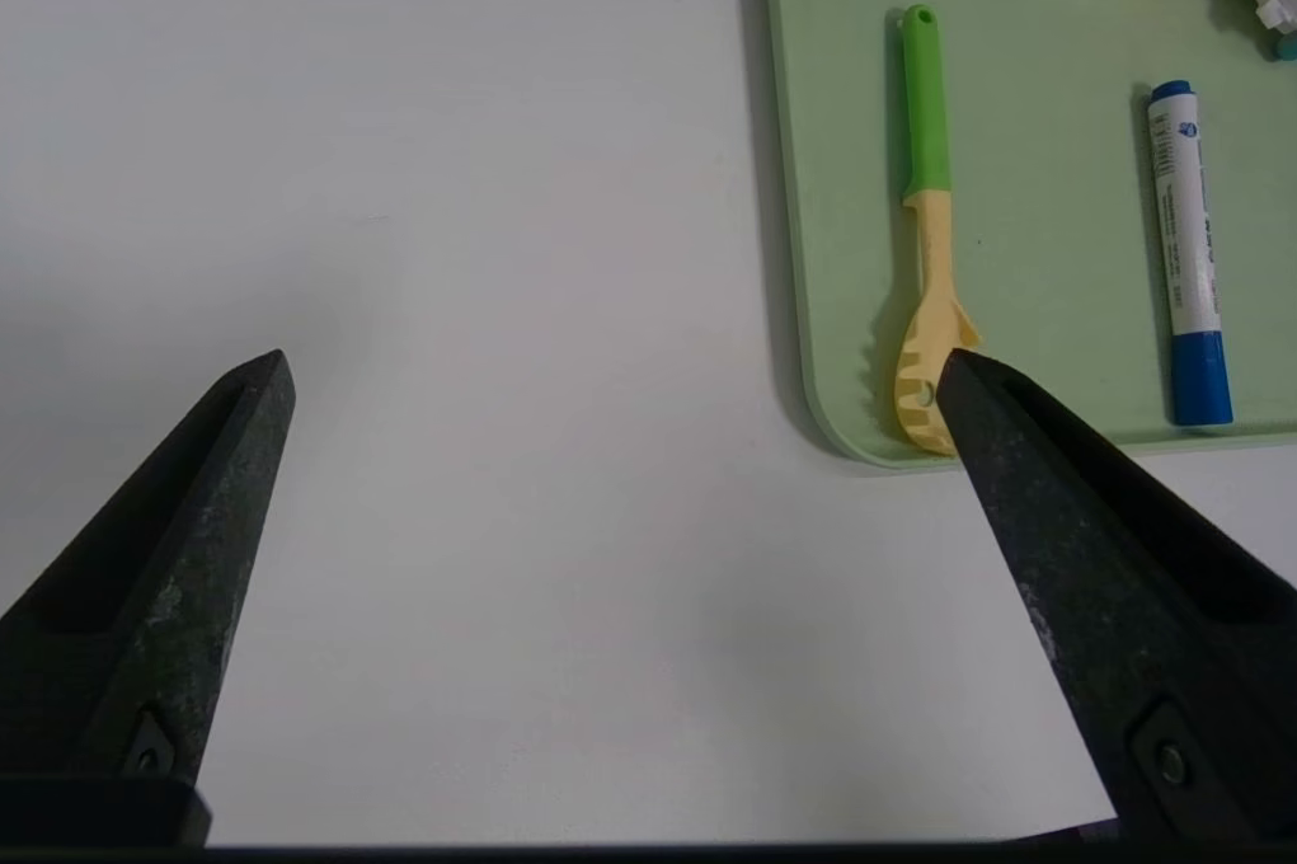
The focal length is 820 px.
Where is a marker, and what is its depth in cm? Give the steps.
Pixel: (1203, 408)
Edge pixels: (1174, 82), (1203, 425)
Apparent size = sqrt((1203 - 1174)**2 + (425 - 82)**2) = 344 px
Real size ~ 14.2 cm
Distance from the camera = focal length * real size / apparent size = 820 * 14.2 / 344 = 33.8 cm
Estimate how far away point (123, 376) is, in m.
0.25
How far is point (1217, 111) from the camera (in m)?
0.36
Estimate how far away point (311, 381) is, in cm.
26.2
